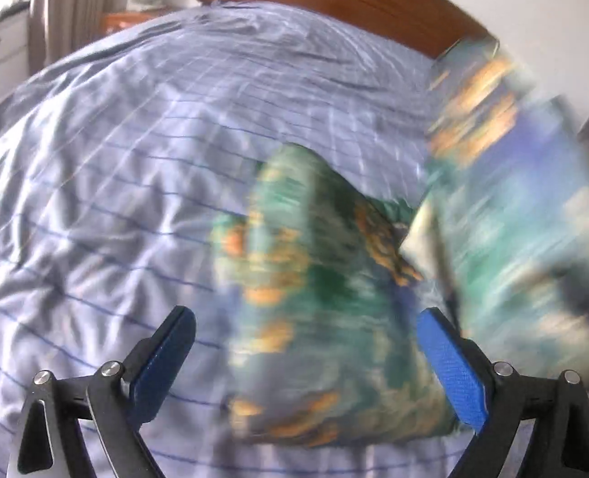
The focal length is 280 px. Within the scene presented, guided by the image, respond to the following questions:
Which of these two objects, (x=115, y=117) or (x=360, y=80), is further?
(x=360, y=80)

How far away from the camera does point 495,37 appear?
1077mm

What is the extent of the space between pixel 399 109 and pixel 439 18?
3.410ft

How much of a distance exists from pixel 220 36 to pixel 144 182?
0.674 m

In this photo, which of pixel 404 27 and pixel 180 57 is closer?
pixel 180 57

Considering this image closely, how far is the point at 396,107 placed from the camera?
770 millimetres

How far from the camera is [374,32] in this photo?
120.2cm

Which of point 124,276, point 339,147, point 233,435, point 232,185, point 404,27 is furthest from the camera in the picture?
point 404,27

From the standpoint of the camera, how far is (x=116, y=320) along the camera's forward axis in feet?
0.616

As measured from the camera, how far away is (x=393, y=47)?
1.158 m

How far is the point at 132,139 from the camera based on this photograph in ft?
1.029

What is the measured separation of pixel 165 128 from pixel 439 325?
391 mm

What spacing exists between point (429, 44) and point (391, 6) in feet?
1.063

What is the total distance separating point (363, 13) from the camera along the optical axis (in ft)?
3.708

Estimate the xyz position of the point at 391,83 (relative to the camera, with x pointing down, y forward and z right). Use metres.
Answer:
(-0.665, 1.019, 0.412)

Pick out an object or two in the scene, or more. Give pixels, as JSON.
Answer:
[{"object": "cloth", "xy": [321, 316]}]

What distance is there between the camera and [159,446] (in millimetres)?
141

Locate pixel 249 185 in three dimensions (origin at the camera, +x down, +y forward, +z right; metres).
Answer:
(-0.064, 0.329, -0.053)
